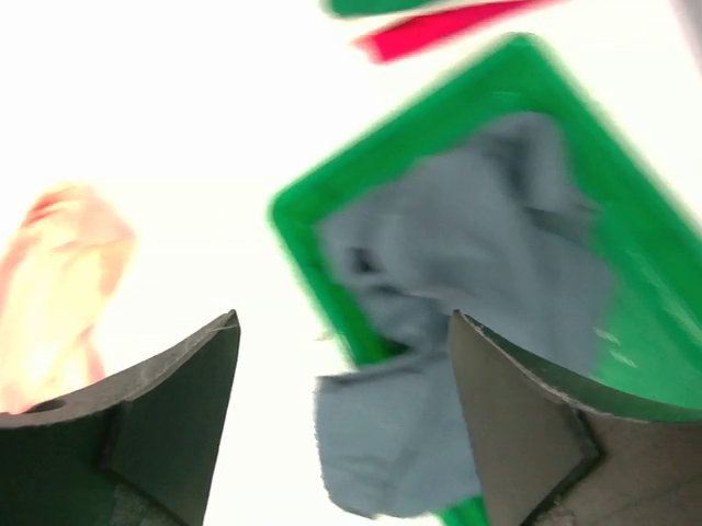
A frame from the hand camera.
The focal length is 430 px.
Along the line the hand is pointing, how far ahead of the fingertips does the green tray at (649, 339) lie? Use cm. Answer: 8.0 cm
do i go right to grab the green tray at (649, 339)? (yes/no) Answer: Yes
